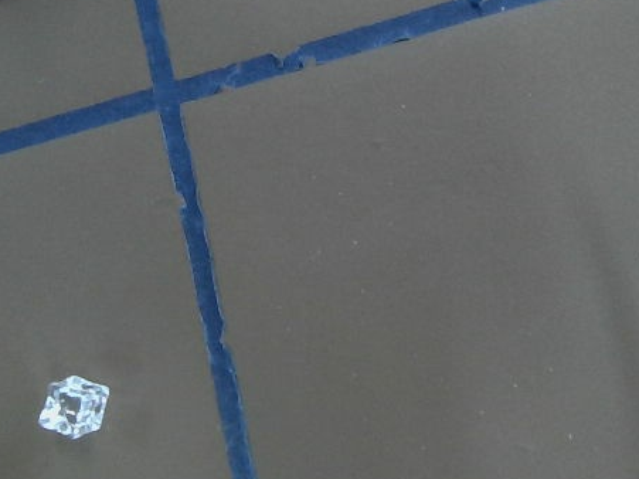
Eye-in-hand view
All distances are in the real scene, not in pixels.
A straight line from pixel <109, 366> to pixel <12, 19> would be 0.16 m long.
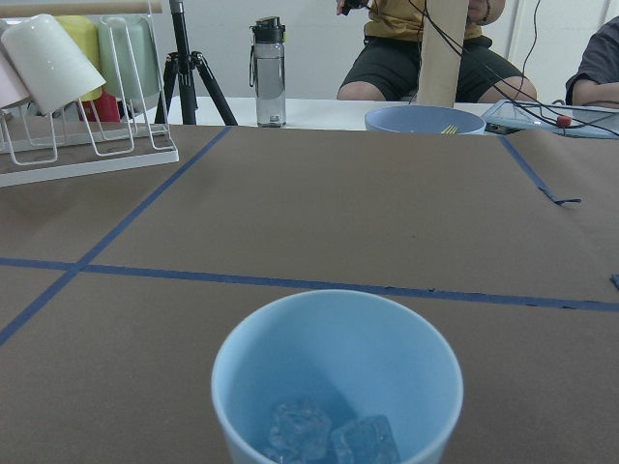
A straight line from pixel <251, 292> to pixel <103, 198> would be 0.23 m long.
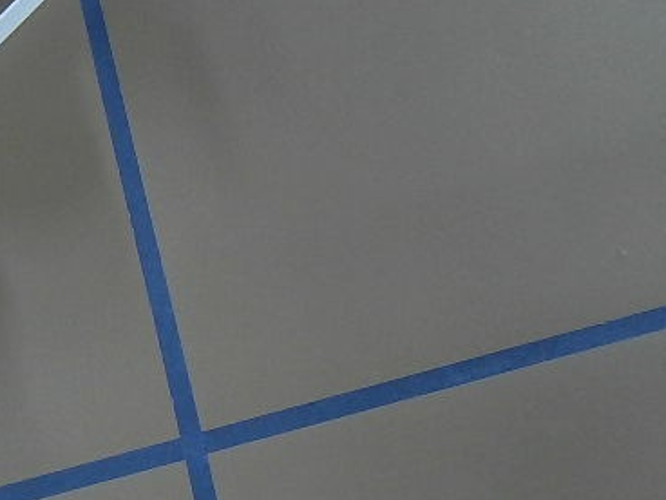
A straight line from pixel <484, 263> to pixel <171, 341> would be 0.15 m long.
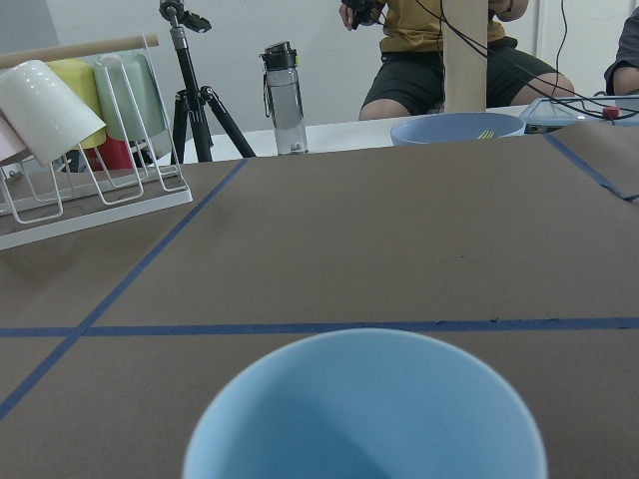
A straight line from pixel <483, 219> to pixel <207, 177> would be 0.36 m long.
